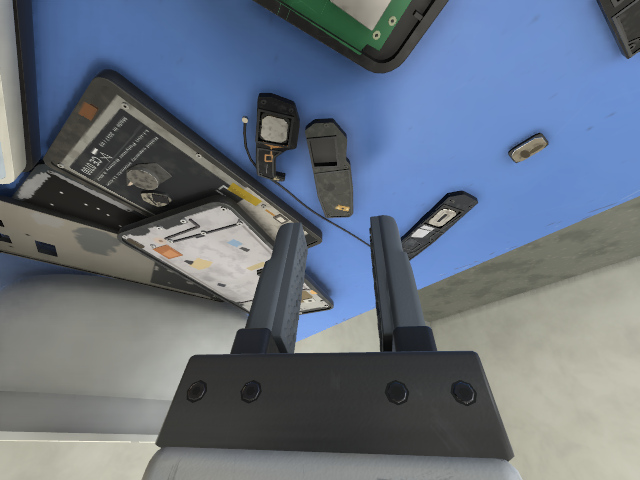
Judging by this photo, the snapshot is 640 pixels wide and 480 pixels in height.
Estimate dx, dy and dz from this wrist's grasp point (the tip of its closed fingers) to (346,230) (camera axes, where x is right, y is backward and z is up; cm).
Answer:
(0.9, -5.6, 0.3)

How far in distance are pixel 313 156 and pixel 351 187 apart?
0.026m

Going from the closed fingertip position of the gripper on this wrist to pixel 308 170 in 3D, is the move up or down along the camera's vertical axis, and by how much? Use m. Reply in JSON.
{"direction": "up", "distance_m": 0.032}

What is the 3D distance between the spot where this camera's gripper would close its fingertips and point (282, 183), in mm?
45

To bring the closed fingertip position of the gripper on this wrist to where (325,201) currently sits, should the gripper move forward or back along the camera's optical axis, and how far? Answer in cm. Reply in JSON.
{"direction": "forward", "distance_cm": 3.0}

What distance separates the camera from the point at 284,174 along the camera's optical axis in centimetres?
14.7

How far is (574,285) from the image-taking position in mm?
1816

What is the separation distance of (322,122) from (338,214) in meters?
0.060

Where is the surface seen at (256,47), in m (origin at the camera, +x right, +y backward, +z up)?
(-0.022, -0.100, 0.066)

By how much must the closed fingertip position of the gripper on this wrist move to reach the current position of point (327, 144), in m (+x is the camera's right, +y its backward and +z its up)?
(-0.004, -0.001, 0.040)

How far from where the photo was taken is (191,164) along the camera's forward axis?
0.135 metres

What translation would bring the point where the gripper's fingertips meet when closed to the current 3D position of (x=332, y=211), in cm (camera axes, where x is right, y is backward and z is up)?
(-0.1, -3.7, 1.3)

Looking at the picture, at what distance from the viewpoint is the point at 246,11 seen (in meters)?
0.092

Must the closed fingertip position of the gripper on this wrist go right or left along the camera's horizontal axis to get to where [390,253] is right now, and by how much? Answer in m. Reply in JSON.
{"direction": "right", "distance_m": 0.017}

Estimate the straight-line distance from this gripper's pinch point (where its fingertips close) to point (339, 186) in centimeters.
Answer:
3.2

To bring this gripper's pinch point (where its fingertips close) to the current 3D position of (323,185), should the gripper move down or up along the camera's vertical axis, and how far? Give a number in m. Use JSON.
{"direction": "up", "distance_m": 0.025}

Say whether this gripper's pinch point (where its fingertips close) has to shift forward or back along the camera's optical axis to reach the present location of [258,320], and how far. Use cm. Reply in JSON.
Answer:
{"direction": "back", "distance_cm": 4.0}

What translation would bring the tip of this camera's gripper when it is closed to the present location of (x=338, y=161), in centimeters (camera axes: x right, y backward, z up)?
(0.1, -0.5, 3.4)

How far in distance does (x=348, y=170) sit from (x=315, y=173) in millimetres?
16

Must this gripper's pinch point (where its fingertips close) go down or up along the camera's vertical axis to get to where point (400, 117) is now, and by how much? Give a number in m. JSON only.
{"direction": "up", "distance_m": 0.048}
